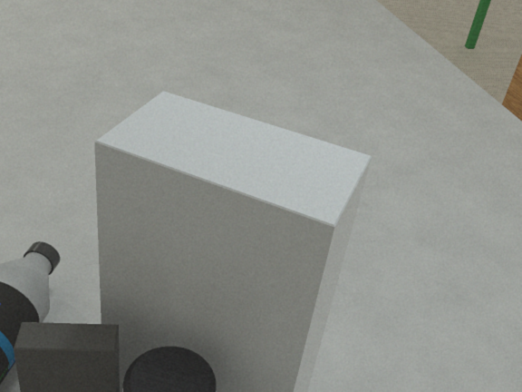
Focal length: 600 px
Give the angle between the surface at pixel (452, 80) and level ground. around 0 degrees
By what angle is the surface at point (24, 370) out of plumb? around 0 degrees
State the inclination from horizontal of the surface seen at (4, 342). around 59 degrees
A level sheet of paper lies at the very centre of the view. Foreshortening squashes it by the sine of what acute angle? around 36 degrees
